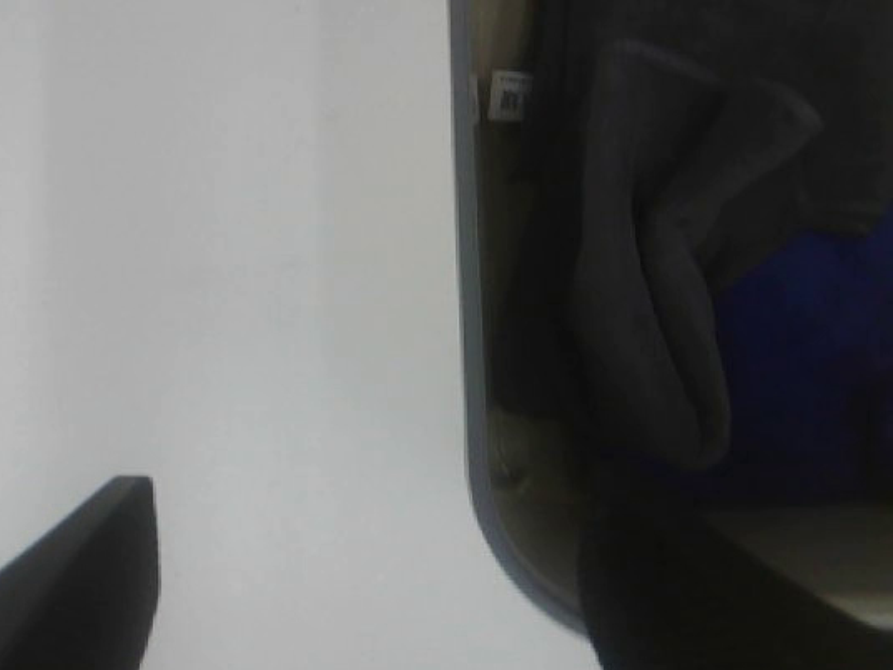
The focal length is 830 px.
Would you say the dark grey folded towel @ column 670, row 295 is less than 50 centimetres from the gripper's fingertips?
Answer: yes
